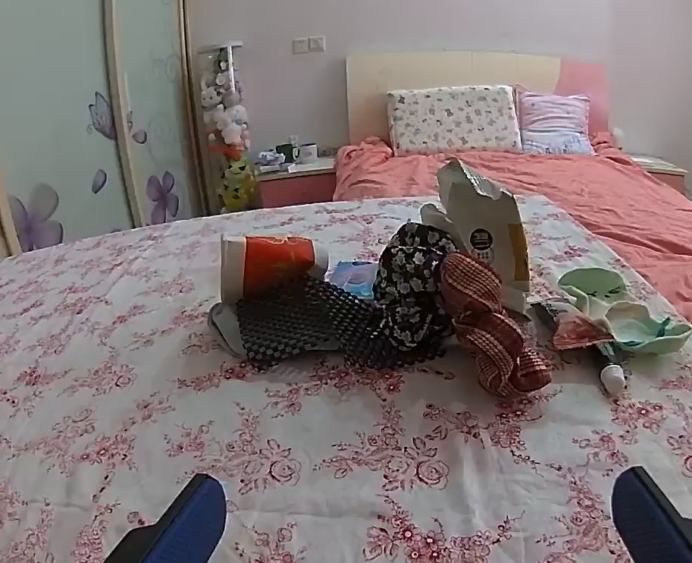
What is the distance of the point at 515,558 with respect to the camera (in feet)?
0.55

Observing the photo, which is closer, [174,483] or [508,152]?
[174,483]

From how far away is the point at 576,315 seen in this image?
0.955 ft

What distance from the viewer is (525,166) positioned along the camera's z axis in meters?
2.00

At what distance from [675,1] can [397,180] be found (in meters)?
2.37

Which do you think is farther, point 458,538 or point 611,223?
point 611,223

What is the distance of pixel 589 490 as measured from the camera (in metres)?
0.19

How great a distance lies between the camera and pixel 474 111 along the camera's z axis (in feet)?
7.41

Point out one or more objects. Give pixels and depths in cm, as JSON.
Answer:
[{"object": "small white tube", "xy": [611, 376], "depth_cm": 25.2}, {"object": "red checked cloth", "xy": [496, 334], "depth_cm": 24.1}, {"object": "torn white-and-yellow paper bag", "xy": [488, 228], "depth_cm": 34.4}, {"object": "orange-and-white paper cup", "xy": [270, 262], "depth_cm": 34.7}, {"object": "black floral cloth", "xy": [412, 285], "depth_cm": 29.7}]

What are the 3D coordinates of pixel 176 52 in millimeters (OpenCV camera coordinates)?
(-968, -1273, 2255)

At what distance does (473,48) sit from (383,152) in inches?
34.62

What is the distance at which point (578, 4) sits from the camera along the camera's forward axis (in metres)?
2.19

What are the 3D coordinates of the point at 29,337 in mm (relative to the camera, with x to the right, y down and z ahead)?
(-338, 44, 410)

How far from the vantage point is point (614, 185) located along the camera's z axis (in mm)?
1715

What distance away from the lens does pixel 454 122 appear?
2.26m

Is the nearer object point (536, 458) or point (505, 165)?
point (536, 458)

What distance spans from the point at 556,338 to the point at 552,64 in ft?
8.54

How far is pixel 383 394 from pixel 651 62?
3.13 metres
